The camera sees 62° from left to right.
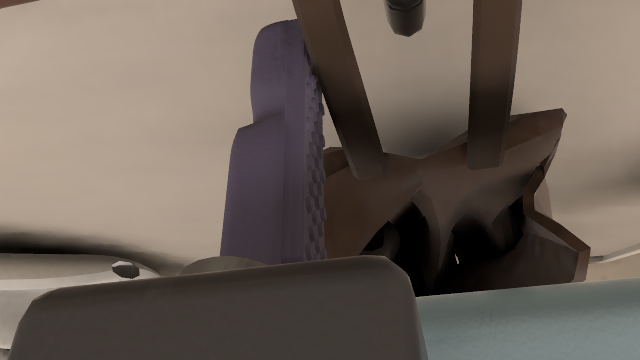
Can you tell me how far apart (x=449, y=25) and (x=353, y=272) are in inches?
8.35

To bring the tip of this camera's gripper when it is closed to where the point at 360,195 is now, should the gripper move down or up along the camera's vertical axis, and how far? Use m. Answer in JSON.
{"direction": "down", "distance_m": 0.033}

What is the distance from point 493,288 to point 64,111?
23.2cm

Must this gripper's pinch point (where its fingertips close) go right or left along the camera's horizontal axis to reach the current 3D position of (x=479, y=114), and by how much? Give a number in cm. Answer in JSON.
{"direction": "right", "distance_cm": 3.3}

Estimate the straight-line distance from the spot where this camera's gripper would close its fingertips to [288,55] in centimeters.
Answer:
1.4

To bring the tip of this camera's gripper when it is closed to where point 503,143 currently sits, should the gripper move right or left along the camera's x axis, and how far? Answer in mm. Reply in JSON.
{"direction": "right", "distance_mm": 40}

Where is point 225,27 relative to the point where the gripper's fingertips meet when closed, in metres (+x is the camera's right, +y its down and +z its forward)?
(-0.038, -0.033, 0.103)

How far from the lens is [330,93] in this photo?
4.15 inches

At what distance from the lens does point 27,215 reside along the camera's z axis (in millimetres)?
509

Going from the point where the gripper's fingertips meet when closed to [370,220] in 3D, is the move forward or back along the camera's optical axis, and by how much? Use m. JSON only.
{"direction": "forward", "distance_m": 0.021}

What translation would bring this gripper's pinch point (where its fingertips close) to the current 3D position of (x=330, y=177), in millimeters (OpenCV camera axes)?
(3, 28, 13)

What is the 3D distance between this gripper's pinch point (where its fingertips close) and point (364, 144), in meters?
0.024

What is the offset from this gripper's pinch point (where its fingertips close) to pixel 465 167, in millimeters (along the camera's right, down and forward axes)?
(34, 26, 9)

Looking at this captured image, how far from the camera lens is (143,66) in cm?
24.4

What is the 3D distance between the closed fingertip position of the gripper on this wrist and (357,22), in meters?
0.114

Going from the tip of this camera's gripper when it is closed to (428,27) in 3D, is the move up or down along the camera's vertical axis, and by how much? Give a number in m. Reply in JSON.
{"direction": "up", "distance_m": 0.036}

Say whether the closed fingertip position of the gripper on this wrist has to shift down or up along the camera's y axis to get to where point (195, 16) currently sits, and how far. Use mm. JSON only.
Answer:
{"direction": "up", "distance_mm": 35}

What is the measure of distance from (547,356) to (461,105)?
283 mm

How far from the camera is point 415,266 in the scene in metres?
0.414

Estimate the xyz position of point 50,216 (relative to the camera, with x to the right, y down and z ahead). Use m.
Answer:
(-0.261, 0.035, 0.520)
